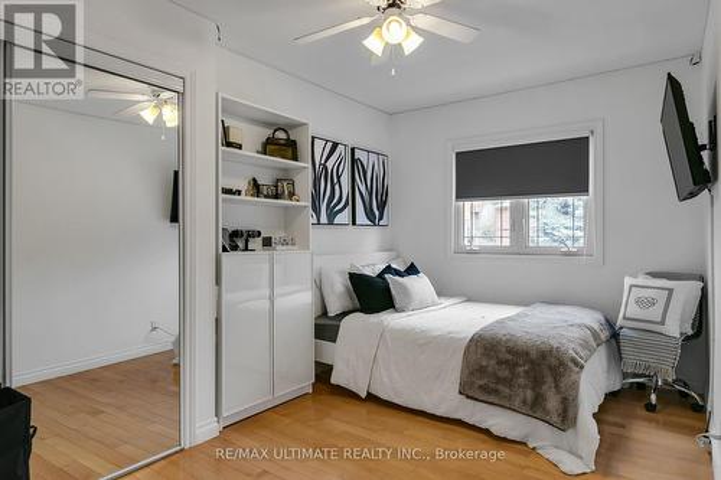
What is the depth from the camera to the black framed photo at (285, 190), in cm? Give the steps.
Opposite edges: (285, 178), (285, 200)
Actual size parallel to the image plane: about 17.0 cm
Apparent size = 200 - 178 = 22 px
Focal length: about 440 px
Depth = focal length * actual size / apparent size = 440 * 17.0 / 22 = 340.0 cm
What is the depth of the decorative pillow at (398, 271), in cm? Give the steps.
Opposite edges: (376, 274), (420, 270)
Actual size parallel to the image plane: about 39.4 cm
Apparent size = sqrt((420 - 376)^2 + (274 - 270)^2) = 44 px
Depth = focal length * actual size / apparent size = 440 * 39.4 / 44 = 394.0 cm
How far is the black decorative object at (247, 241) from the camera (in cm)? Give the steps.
Opposite edges: (228, 240), (261, 240)
Actual size parallel to the image plane: about 24.0 cm
Apparent size = 261 - 228 = 33 px
Depth = focal length * actual size / apparent size = 440 * 24.0 / 33 = 320.0 cm
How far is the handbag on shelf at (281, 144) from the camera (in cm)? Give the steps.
Opposite edges: (261, 145), (297, 145)
Actual size parallel to the image plane: about 27.6 cm
Apparent size = 297 - 261 = 36 px
Depth = focal length * actual size / apparent size = 440 * 27.6 / 36 = 337.3 cm
